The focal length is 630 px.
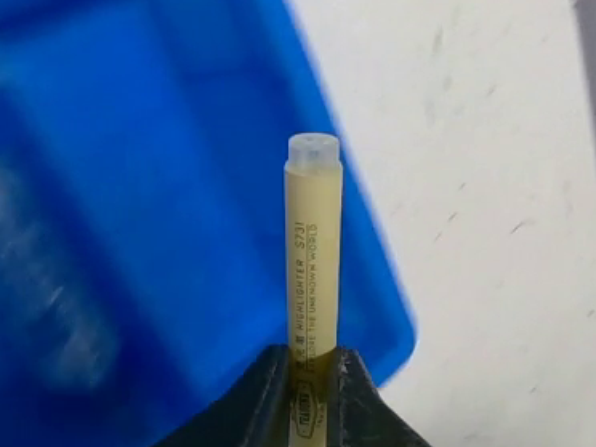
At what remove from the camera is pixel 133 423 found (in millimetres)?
281

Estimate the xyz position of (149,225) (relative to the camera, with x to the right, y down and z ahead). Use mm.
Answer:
(-66, 1, 286)

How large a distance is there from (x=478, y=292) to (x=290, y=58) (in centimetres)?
26.0

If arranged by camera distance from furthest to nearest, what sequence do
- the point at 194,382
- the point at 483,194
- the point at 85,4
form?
the point at 483,194 → the point at 194,382 → the point at 85,4

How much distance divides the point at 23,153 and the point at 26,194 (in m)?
0.018

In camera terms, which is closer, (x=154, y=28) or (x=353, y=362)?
(x=353, y=362)

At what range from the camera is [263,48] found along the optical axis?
0.786 ft

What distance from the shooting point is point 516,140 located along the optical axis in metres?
0.452

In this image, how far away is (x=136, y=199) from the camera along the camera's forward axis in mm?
282

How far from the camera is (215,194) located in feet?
1.003

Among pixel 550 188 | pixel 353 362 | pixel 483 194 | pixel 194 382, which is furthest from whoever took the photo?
pixel 550 188

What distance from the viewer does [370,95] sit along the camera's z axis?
367 mm

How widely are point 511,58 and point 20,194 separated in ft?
1.110

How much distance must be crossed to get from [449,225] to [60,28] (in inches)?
10.11

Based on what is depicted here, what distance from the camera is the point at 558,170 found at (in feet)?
1.595

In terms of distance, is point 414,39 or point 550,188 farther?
point 550,188

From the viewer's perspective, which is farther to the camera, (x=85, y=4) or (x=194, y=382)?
(x=194, y=382)

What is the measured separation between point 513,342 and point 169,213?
11.59 inches

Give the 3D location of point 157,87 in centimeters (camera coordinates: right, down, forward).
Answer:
(-6.1, -5.9, 28.7)

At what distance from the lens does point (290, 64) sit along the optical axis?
0.236m

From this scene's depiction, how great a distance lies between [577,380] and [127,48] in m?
0.452

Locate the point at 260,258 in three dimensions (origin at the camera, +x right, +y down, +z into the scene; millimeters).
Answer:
(-19, 18, 321)

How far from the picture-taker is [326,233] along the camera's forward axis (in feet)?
0.383
